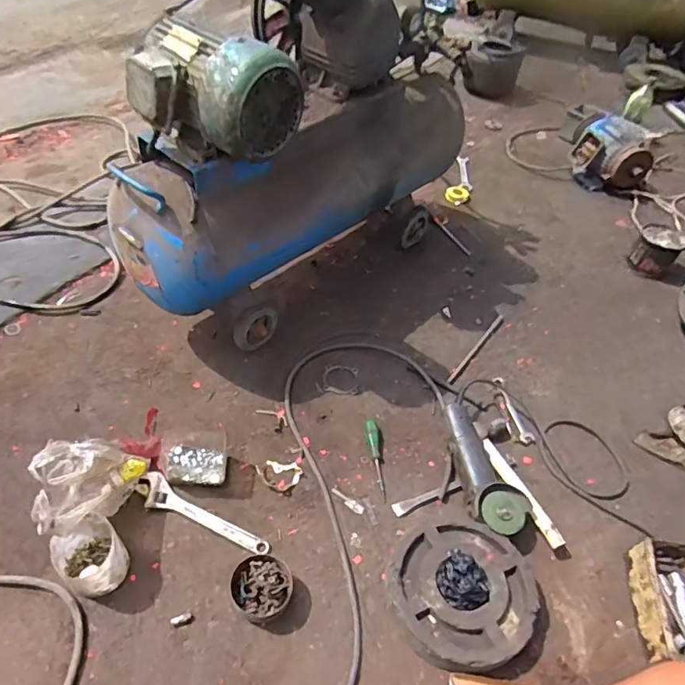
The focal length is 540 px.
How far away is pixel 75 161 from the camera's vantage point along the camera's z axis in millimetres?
1820

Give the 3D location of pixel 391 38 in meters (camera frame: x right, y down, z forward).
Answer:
(0.102, -0.661, 1.273)

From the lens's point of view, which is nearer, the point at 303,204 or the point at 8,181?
the point at 303,204

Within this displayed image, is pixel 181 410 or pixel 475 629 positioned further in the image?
pixel 181 410

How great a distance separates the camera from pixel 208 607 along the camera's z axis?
869 mm

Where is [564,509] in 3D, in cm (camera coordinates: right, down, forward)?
(44.1, 33.9, 108.0)

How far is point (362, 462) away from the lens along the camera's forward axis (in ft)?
3.633

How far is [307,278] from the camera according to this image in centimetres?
152.7

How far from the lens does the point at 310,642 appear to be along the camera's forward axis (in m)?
0.843

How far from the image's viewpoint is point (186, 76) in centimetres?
92.2

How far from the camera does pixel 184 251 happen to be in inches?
38.99

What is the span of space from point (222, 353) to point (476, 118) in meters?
1.737

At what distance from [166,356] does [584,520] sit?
3.147 ft

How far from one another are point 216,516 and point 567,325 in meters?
1.024

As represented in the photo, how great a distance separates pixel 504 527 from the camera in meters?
0.960

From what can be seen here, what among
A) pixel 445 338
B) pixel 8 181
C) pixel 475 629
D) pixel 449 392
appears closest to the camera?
pixel 475 629

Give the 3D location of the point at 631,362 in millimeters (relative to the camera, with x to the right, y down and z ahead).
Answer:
(706, 57, 1378)

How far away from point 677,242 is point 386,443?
3.529ft

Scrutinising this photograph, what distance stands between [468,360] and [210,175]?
73.5cm

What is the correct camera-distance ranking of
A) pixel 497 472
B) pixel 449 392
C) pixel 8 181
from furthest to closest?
pixel 8 181 → pixel 449 392 → pixel 497 472

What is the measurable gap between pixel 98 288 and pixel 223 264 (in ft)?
1.698

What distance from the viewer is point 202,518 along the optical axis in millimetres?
974

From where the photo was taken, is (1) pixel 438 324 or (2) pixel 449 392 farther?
(1) pixel 438 324
